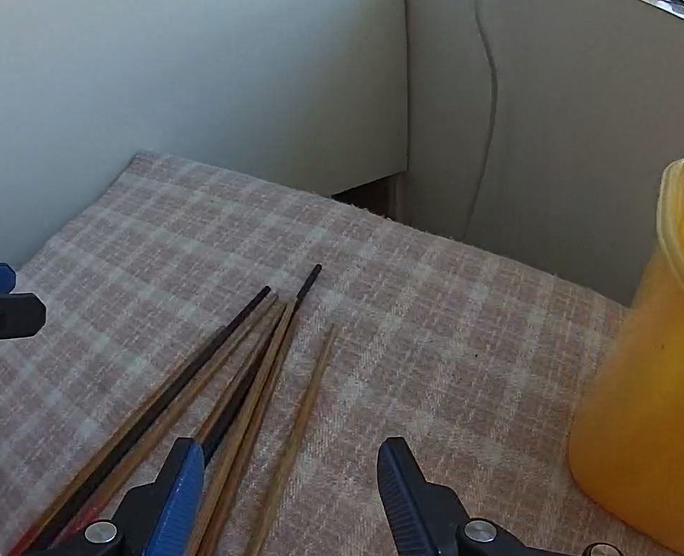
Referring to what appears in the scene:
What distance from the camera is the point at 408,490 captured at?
86 mm

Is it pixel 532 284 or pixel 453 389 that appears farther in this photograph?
pixel 532 284

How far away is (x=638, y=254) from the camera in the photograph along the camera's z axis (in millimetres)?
305

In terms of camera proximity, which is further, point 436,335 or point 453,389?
point 436,335

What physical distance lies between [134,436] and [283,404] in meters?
0.08

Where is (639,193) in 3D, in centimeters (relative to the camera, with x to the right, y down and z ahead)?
(23.7, -7.4, 28.5)

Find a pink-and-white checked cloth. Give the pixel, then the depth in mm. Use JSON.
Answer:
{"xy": [442, 361], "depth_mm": 229}

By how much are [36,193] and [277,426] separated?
0.35m

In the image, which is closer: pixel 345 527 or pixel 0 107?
pixel 345 527

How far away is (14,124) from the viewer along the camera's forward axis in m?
0.30

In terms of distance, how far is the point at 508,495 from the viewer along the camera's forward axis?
0.17 metres

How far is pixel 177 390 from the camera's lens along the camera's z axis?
0.22 meters

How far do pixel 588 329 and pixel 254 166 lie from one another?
38.1cm

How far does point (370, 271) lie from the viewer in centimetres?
27.7

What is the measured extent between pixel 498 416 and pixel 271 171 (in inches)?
15.18

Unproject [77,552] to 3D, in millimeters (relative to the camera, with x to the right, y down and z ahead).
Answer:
(-46, 48, 55)

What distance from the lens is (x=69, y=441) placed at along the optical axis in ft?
0.64

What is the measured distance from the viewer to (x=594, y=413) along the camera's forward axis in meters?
0.16
